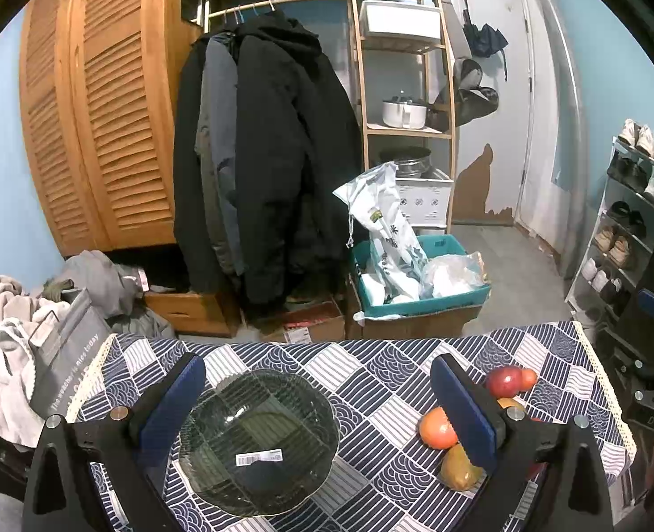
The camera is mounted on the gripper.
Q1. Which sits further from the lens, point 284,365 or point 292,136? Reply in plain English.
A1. Point 292,136 sits farther back.

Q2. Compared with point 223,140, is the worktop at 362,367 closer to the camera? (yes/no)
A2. Yes.

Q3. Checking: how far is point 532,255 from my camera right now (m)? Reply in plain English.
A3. It's about 1.383 m away.

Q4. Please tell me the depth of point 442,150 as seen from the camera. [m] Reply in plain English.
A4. 1.022 m.

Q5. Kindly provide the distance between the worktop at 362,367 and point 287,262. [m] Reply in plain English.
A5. The distance is about 0.405 m.

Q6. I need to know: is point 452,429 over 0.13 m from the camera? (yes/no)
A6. Yes.

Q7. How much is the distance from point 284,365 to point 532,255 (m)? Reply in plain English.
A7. Looks like 1.681 m.

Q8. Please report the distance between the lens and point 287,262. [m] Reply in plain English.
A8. Maybe 0.760 m.

